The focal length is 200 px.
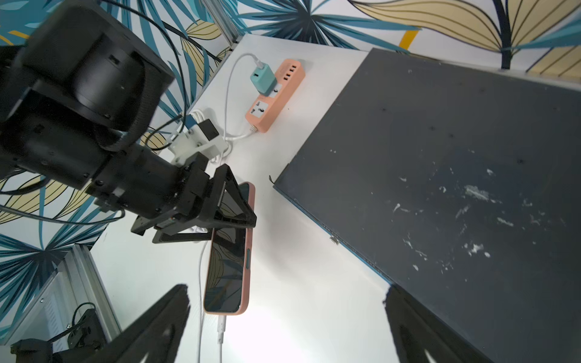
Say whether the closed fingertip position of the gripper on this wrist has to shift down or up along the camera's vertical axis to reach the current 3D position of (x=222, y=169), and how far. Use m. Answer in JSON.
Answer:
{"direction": "up", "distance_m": 0.060}

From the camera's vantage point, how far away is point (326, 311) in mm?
284

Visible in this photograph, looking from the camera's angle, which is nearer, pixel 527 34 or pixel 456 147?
pixel 456 147

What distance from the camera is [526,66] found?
305 mm

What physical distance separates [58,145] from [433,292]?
34.6 centimetres

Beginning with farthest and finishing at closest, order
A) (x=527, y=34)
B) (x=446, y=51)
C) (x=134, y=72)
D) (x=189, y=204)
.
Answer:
1. (x=446, y=51)
2. (x=527, y=34)
3. (x=189, y=204)
4. (x=134, y=72)

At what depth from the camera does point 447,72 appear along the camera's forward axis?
291 mm

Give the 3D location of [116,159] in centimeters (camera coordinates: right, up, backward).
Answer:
(-13.0, 1.4, -15.6)

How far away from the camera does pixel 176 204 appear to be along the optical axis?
0.18 m

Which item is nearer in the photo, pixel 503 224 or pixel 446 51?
pixel 503 224

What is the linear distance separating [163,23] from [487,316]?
792 millimetres

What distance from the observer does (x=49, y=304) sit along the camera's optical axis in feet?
1.69

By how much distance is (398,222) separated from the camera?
0.25 meters

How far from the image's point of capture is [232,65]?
1.875ft

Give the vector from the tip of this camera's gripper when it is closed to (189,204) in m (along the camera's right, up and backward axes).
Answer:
(-0.089, 0.029, -0.093)

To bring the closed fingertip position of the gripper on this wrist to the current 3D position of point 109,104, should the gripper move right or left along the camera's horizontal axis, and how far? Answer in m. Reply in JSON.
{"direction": "left", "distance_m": 0.116}

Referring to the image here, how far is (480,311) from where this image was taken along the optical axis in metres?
0.20

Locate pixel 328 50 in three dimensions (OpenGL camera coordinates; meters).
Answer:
(0.095, 0.269, -0.457)

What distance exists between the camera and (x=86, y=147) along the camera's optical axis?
144 mm

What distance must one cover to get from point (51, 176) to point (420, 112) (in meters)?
0.40

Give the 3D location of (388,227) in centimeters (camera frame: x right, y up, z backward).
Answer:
(12.7, -5.6, -25.3)

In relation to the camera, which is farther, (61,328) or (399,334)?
(61,328)

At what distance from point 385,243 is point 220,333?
0.23 m

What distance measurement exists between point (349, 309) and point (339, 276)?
3.9 cm

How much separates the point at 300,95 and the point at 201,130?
25.6 cm

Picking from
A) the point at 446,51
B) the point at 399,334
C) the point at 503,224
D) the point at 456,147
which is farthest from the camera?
the point at 446,51

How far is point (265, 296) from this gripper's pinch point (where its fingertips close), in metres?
0.26
